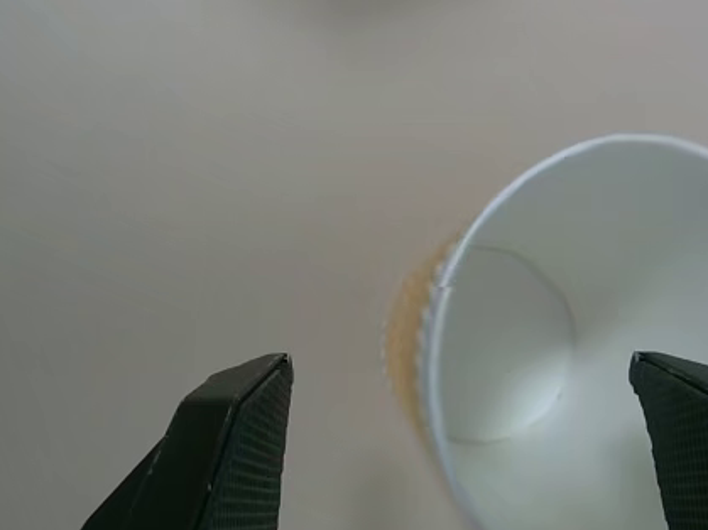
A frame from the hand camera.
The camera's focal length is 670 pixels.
The real-world distance between the spot at [164, 497] and the spot at [186, 100] is approximately 127 mm.
The estimated distance from the spot at [276, 281] to the spot at [683, 454] is 112 mm.
The spot at [186, 100] is farther from the camera than the spot at [683, 454] by 90 mm.
In the comparison between the spot at [164, 497] and the spot at [237, 36], the closer to the camera is the spot at [164, 497].
The spot at [276, 281] lies at roughly 174 mm from the camera.
The straight-line distance between the spot at [691, 399] and the spot at [237, 36] is 141 mm.
Comparing the spot at [691, 399] with the spot at [538, 279], the nearer to the camera is the spot at [691, 399].
